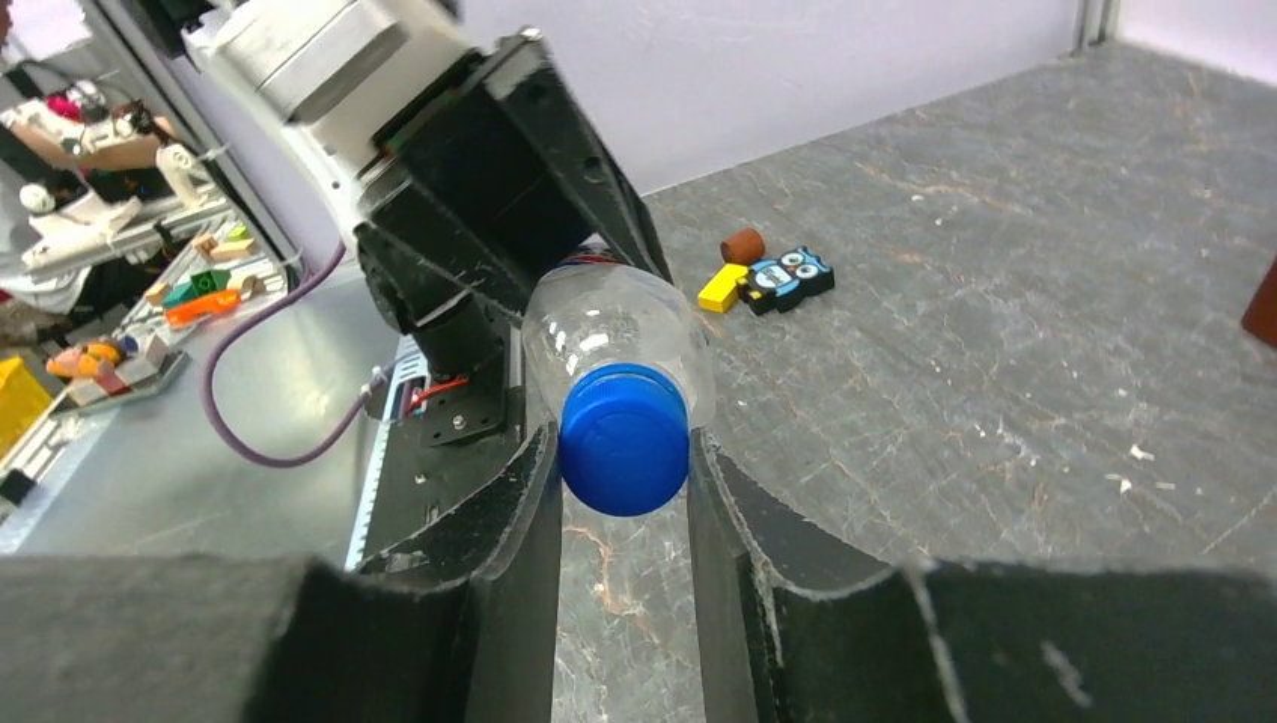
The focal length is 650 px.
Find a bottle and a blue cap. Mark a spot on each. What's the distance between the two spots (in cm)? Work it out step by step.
Bottle: pixel (613, 339), depth ≈ 17.7 cm
Blue cap: pixel (622, 436), depth ≈ 13.4 cm
Difference in the image plane ≈ 2.2 cm
Depth difference = 17.7 - 13.4 = 4.3 cm
Distance = √(difference in the image plane² + depth difference²) = √(2.2² + 4.3²) = 4.8 cm
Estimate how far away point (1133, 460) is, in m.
0.35
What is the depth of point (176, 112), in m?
0.69
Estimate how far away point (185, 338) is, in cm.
78.7
